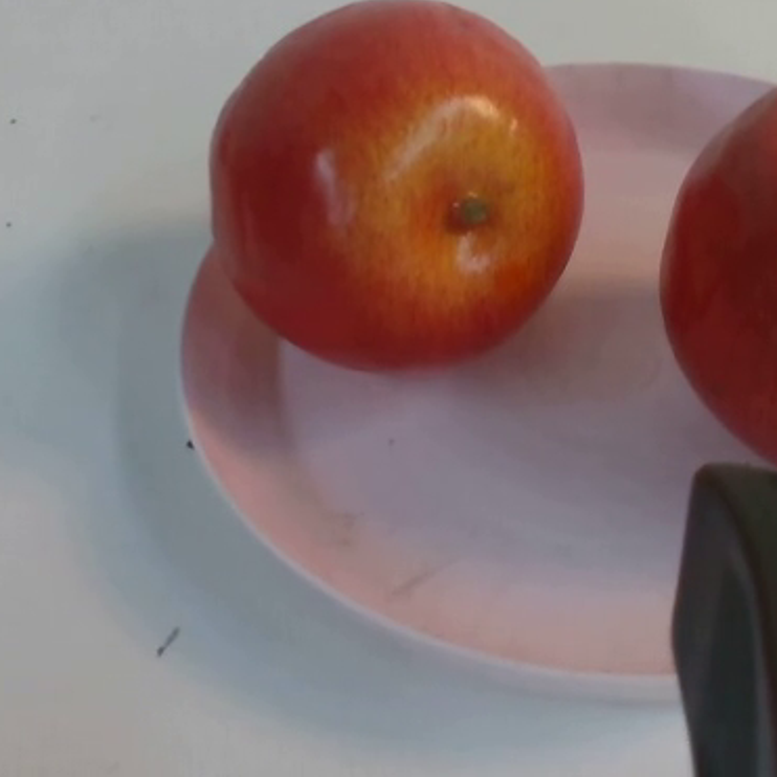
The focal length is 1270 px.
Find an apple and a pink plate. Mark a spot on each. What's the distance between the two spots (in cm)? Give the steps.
Apple: pixel (396, 158), depth ≈ 22.3 cm
Pink plate: pixel (489, 505), depth ≈ 26.6 cm
Difference in the image plane ≈ 7.2 cm
Depth difference = 26.6 - 22.3 = 4.3 cm
Total distance = sqrt(difference in the image plane^2 + depth difference^2) = sqrt(7.2^2 + 4.3^2) = 8.4 cm
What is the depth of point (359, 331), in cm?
23.4
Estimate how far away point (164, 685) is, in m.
0.248
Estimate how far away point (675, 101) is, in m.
0.345
